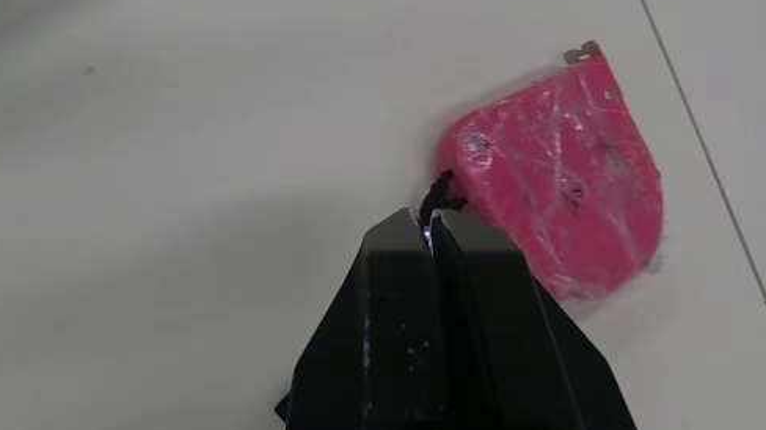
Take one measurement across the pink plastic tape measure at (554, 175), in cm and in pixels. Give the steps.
True size ≈ 6.0 cm
Endpoints: (508, 94), (619, 287)
Size in the image = √((619 − 508)² + (287 − 94)²) = 223 px
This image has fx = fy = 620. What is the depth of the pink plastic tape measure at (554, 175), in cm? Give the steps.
Depth = focal length × true size ÷ size in the image = 620 × 6.0 ÷ 223 = 16.7 cm
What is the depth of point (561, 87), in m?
0.169
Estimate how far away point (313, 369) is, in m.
0.062
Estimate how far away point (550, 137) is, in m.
0.164
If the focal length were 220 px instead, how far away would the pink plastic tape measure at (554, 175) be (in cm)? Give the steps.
Depth = focal length × true size ÷ size in the image = 220 × 6.0 ÷ 223 = 5.9 cm
